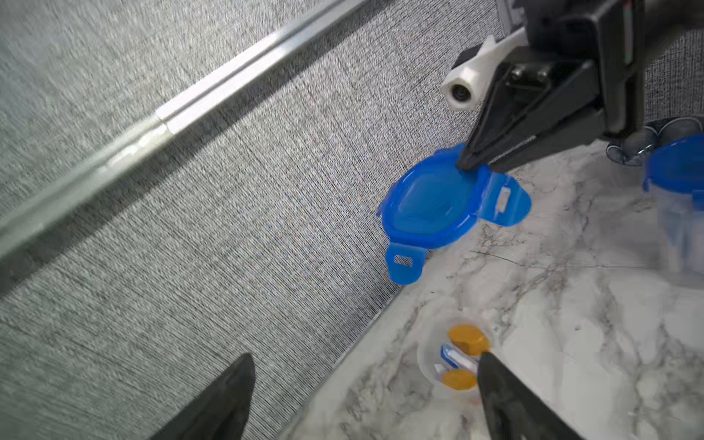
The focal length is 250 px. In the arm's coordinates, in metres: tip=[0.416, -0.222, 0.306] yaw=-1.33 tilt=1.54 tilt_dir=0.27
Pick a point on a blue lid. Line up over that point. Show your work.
Blue lid: at (431, 206)
Spot straight below the gripper: below the picture
Error right in the picture ≈ 0.050 m
Error up in the picture ≈ 0.102 m
Picture right, in the arm's axes = (cos(yaw), sin(yaw)) = (cos(-1.33), sin(-1.33)) = (0.238, -0.971)
Picture up, in the arm's axes = (-sin(yaw), cos(yaw)) = (0.971, 0.238)
Move = error right × picture right + error up × picture up = 0.050 × (0.238, -0.971) + 0.102 × (0.971, 0.238) = (0.111, -0.024) m
Target = tip + move = (0.416, -0.222) + (0.111, -0.024) = (0.527, -0.246) m
Distance to move = √(0.111² + (-0.024)²) = 0.114 m
Lined up before moving (within 0.02 m)? 0.114 ≥ 0.02, so no
